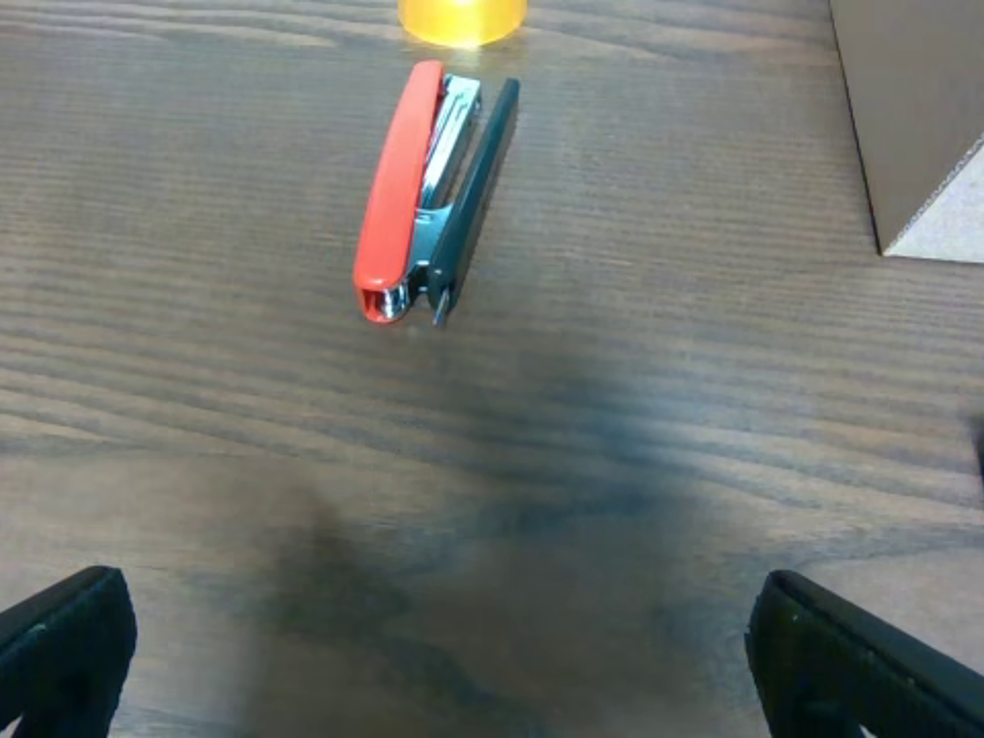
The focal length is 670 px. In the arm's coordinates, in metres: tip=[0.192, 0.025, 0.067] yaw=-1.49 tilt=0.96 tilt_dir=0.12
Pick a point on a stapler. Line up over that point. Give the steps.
Stapler: at (431, 195)
Where the gripper would land: (446, 660)
Gap right in the picture ~ -0.004 m
Gap up in the picture ~ 0.133 m
Picture right, in the arm's axes = (cos(yaw), sin(yaw)) = (cos(-1.49), sin(-1.49)) = (0.081, -0.997)
Picture up, in the arm's axes = (-sin(yaw), cos(yaw)) = (0.997, 0.081)
Move = gap right * picture right + gap up * picture up = -0.004 * (0.081, -0.997) + 0.133 * (0.997, 0.081) = (0.132, 0.015) m
Goal = tip + move = (0.192, 0.025) + (0.132, 0.015) = (0.324, 0.040) m
Length of the move = sqrt(0.132**2 + 0.015**2) = 0.133 m
Already lined up (within 0.02 m)? 0.133 >= 0.02, so no
